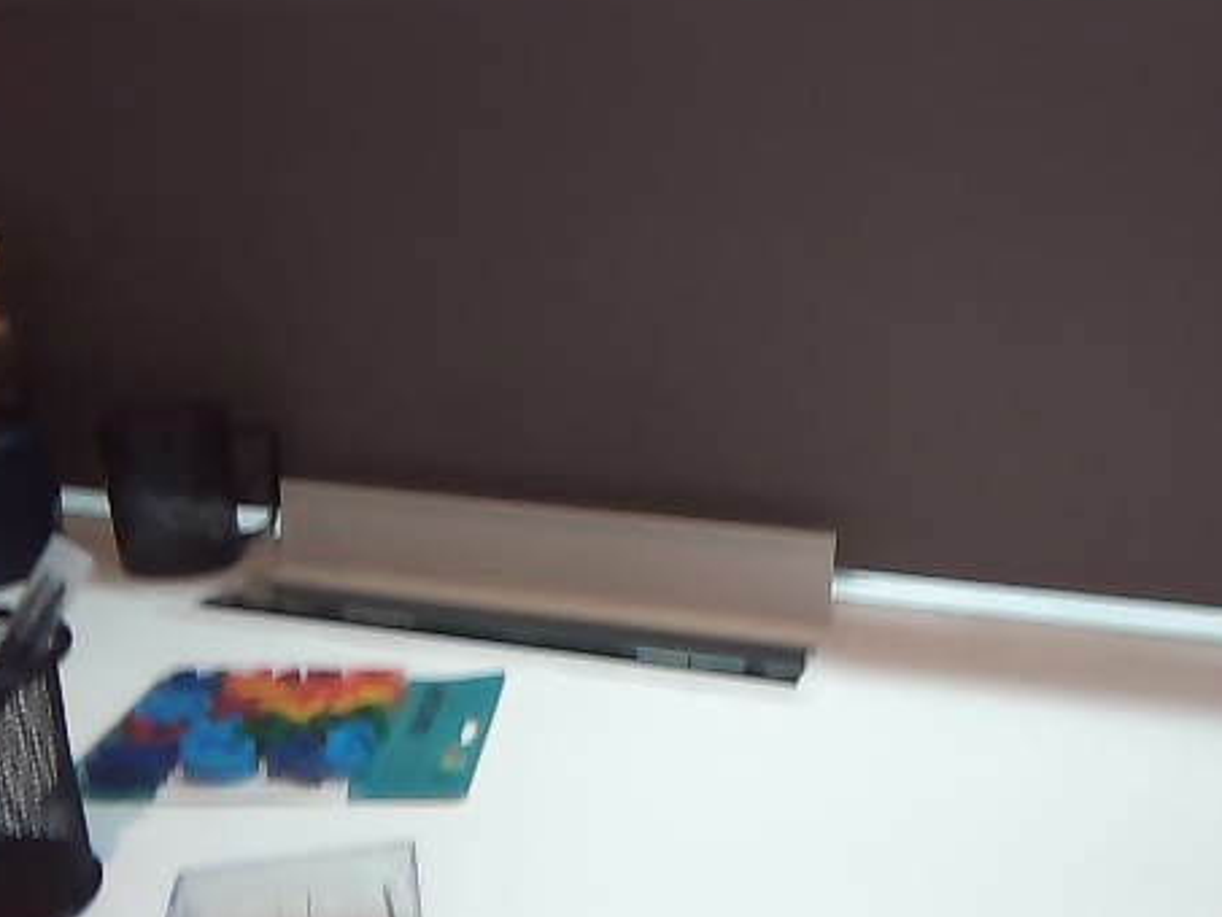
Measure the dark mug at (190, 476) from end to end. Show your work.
Actual size ≈ 10.7 cm
Endpoints: (190, 405), (190, 573)
Size in the image = 573 − 405 = 168 px
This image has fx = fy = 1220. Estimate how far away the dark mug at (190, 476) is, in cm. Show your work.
Distance from the camera = focal length × actual size ÷ size in the image = 1220 × 10.7 ÷ 168 = 77.7 cm
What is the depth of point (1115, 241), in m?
0.639
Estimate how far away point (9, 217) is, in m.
0.822
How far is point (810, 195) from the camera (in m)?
0.673
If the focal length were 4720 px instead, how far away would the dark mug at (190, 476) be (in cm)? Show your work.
Distance from the camera = focal length × actual size ÷ size in the image = 4720 × 10.7 ÷ 168 = 300.6 cm
